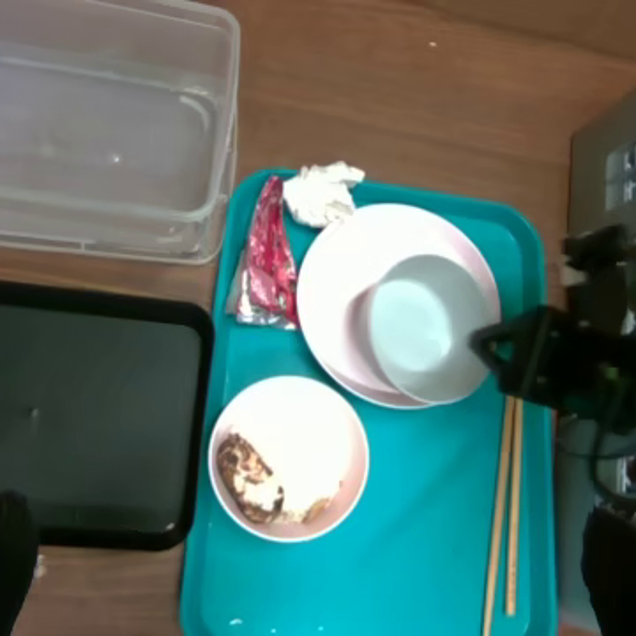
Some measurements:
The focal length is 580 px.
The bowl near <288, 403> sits 46 cm from the camera.
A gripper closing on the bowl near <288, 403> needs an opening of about 12 cm.
